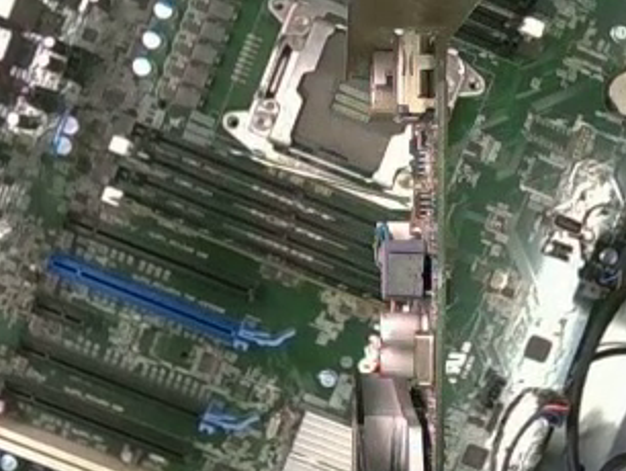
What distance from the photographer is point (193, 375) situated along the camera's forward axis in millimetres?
372

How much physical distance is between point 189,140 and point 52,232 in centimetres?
7.5

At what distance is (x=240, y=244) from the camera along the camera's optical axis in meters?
0.367

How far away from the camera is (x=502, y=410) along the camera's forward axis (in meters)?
0.369

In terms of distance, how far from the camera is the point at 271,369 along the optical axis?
0.371 meters

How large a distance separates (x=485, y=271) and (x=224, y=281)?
0.392 feet

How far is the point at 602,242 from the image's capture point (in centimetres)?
36.2

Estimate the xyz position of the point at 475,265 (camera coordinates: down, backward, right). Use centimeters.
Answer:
(1.4, -36.6, 7.5)

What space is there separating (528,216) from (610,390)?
96 millimetres

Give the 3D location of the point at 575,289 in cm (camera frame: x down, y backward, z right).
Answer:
(2.5, -36.5, 12.1)

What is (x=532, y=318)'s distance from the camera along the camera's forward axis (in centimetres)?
36.6

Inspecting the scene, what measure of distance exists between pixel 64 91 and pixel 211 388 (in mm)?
149

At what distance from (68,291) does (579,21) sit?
0.857ft

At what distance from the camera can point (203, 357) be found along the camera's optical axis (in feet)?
1.218

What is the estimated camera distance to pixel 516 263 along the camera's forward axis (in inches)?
14.38

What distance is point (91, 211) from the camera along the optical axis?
369 mm

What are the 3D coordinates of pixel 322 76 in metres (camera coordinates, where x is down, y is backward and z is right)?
(-0.070, -0.361, 0.004)

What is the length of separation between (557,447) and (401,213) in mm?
132
